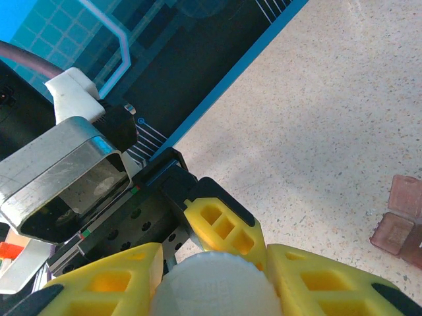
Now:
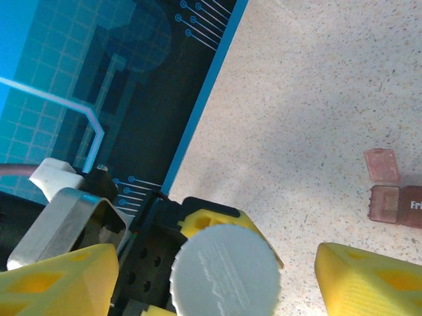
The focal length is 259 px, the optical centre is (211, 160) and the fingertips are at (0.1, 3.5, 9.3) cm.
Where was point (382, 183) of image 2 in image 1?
[399, 213]
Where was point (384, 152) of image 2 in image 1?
[416, 183]
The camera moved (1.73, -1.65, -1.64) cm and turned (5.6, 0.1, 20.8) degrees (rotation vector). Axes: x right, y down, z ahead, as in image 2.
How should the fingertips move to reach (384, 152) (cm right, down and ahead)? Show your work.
Same point in image 1: (416, 183)
Lens distortion: small
Without the rotation = (416, 183) rotated by (-5.6, -0.1, -20.8) degrees = (414, 134)
Shift in x = 414 - 384 = 30 px
Pixels from centre = 414 - 211 = 203 px
Depth = (focal length · move right - pixels from centre · move ahead) / shift = (259 · 1.73 - 203 · (-1.64)) / 30 = (448.07 - (-332.92)) / 30 = 780.99 / 30 = 26.0 cm
Right of the camera ≈ 17.6 cm
Down from the camera ≈ -0.8 cm
From the fingertips = (right, down, depth) - fingertips = (17.6, -0.8, 26.0) - (0.1, 3.5, 9.3) = (17.5, -4.3, 16.7) cm
Between the fingers? no
